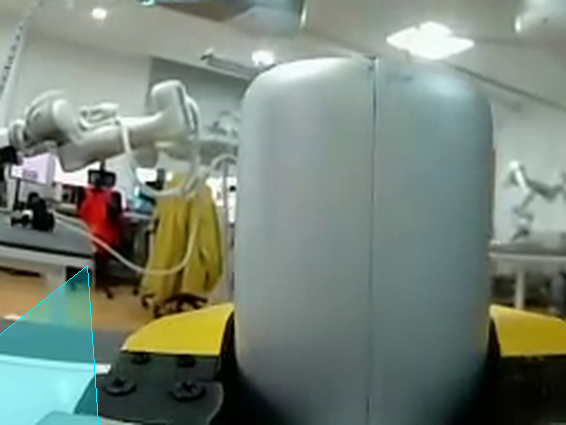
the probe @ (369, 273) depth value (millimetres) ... 74
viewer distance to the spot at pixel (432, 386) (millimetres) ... 76
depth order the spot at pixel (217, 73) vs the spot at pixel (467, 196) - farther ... spot at pixel (217, 73)
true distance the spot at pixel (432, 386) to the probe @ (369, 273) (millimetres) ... 24
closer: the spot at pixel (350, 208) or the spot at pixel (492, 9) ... spot at pixel (350, 208)
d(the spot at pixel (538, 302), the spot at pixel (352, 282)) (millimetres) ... 4259
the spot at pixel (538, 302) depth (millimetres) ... 3641
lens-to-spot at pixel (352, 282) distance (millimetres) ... 75
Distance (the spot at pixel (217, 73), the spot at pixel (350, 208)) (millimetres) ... 5250
